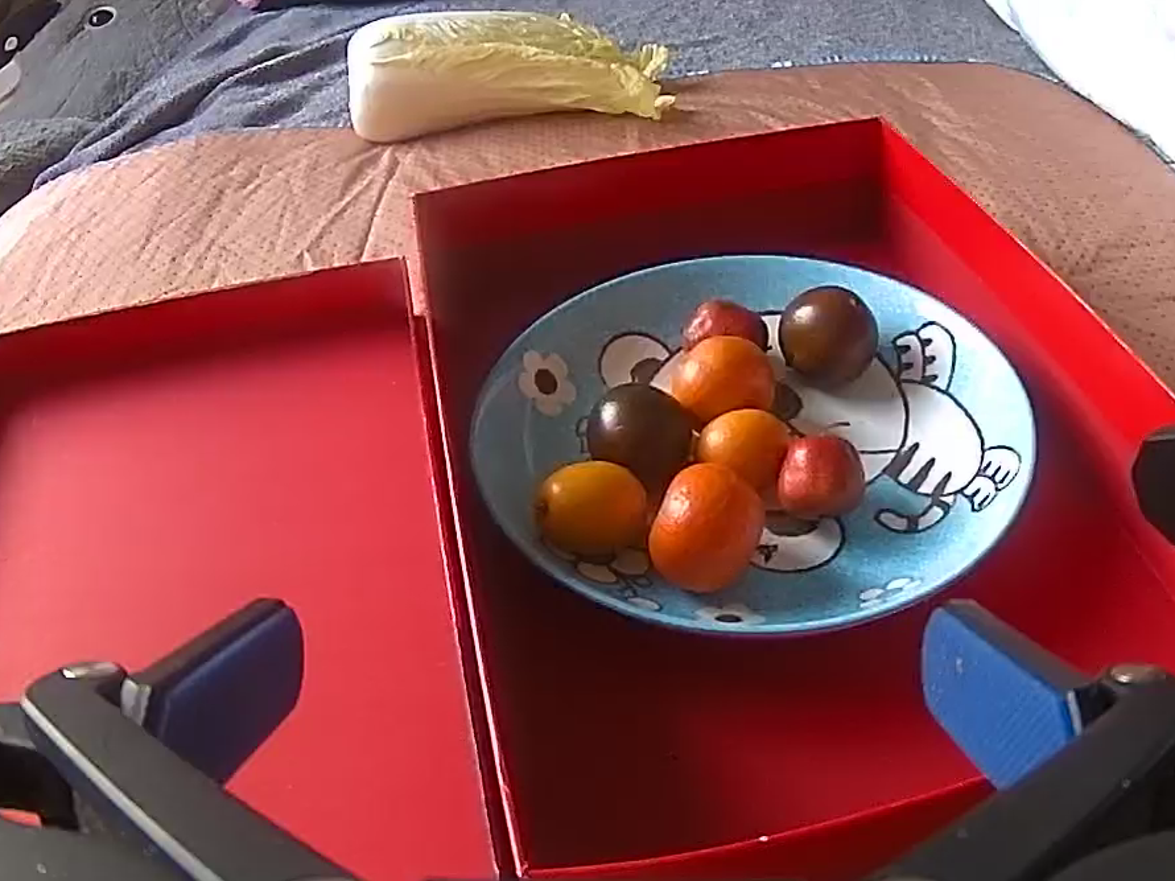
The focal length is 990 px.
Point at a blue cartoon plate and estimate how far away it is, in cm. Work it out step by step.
Pixel: (943, 425)
Edge pixels: (471, 445), (1034, 445)
Apparent size = 1034 − 471 = 563 px
Actual size ≈ 19.9 cm
Distance from the camera = focal length × actual size ÷ apparent size = 990 × 19.9 ÷ 563 = 35.0 cm
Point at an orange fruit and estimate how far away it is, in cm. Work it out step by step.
Pixel: (708, 527)
Edge pixels: (679, 587), (733, 471)
Apparent size = √((733 − 679)² + (587 − 471)²) = 128 px
Actual size ≈ 4.0 cm
Distance from the camera = focal length × actual size ÷ apparent size = 990 × 4.0 ÷ 128 = 30.9 cm
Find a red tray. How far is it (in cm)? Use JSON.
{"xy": [650, 753], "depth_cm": 27.5}
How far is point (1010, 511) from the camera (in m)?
0.30
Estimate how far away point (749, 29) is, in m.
0.77
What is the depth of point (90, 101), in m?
1.17
